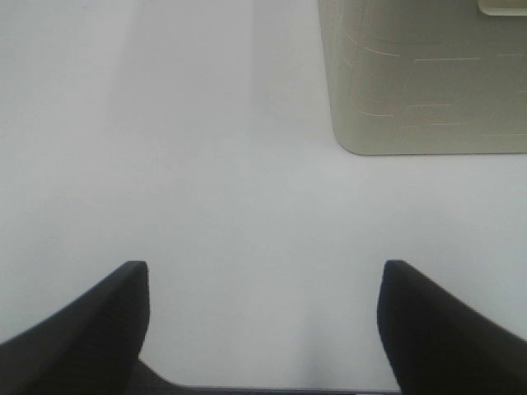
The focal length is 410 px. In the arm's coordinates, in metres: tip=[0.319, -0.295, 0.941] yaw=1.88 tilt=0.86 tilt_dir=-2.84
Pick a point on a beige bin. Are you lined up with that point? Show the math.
Beige bin: at (420, 74)
Spot straight below the gripper: (256, 363)
Gap right in the picture ≈ 0.122 m
Gap up in the picture ≈ 0.190 m
Picture right, in the arm's axes = (cos(yaw), sin(yaw)) = (cos(1.88), sin(1.88)) = (-0.304, 0.953)
Picture up, in the arm's axes = (-sin(yaw), cos(yaw)) = (-0.953, -0.304)
Move = gap right × picture right + gap up × picture up = 0.122 × (-0.304, 0.953) + 0.190 × (-0.953, -0.304) = (-0.218, 0.059) m
Goal = tip + move = (0.319, -0.295) + (-0.218, 0.059) = (0.101, -0.236) m
Distance to move = √((-0.218)² + 0.059²) = 0.226 m
Lined up (within 0.02 m)? 0.226 ≥ 0.02, so no
